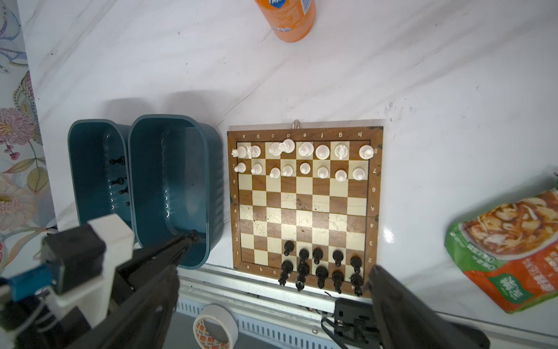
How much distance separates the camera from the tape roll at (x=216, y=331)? ~17in
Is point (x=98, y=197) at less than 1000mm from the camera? yes
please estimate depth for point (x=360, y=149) ~11in
